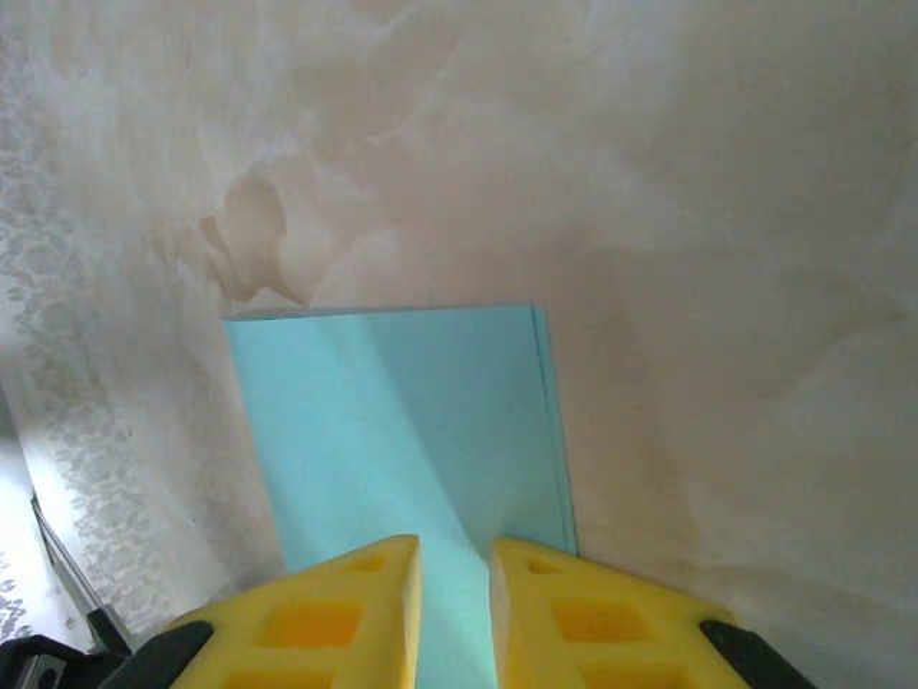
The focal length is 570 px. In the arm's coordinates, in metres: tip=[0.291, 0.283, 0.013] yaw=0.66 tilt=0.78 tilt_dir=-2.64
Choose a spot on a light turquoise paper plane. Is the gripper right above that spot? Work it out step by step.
Light turquoise paper plane: at (399, 422)
Spot straight below the gripper: (478, 553)
Error right in the image ≈ -0.019 m
Error up in the image ≈ 0.018 m
Image right, in the arm's axes = (cos(yaw), sin(yaw)) = (cos(0.66), sin(0.66)) = (0.790, 0.613)
Image up, in the arm's axes = (-sin(yaw), cos(yaw)) = (-0.613, 0.790)
Move = error right × image right + error up × image up = -0.019 × (0.790, 0.613) + 0.018 × (-0.613, 0.790) = (-0.026, 0.003) m
Target = tip + move = (0.291, 0.283) + (-0.026, 0.003) = (0.265, 0.286) m
Distance to move = √((-0.026)² + 0.003²) = 0.026 m
Lined up (within 0.02 m)? 0.026 ≥ 0.02, so no
